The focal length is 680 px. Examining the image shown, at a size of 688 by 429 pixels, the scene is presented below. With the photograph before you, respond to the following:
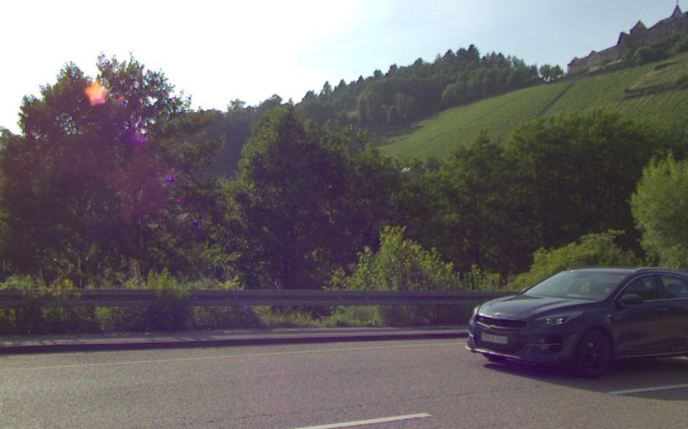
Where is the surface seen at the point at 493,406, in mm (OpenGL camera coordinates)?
(1464, -1863, -7037)

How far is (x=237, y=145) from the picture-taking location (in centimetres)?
3950

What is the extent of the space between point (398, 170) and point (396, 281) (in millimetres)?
27569

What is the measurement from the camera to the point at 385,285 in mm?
15230

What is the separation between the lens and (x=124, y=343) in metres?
10.1

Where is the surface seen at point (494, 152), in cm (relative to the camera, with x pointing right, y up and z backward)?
(1270, 507, -6265)

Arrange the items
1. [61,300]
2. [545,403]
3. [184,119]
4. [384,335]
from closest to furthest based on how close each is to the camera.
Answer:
1. [545,403]
2. [61,300]
3. [384,335]
4. [184,119]

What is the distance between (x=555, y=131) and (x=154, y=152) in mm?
41187

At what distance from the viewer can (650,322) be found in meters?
10.5

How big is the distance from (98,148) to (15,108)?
175 inches

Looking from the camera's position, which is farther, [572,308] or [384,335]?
[384,335]

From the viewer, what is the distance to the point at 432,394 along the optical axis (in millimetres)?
7554

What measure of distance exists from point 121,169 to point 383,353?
75.9 feet

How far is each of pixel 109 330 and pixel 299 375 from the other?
4.33 metres

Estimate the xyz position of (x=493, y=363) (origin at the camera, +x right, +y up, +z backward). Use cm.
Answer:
(207, -203, -996)

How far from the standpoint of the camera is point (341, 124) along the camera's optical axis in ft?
155

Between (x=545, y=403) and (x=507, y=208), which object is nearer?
(x=545, y=403)

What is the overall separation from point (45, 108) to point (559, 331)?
2335 centimetres

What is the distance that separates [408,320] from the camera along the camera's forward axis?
15.1 metres

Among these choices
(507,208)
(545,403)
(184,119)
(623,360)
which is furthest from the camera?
(507,208)

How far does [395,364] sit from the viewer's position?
9388 millimetres

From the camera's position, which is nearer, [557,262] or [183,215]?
[557,262]

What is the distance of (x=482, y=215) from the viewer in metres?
60.3
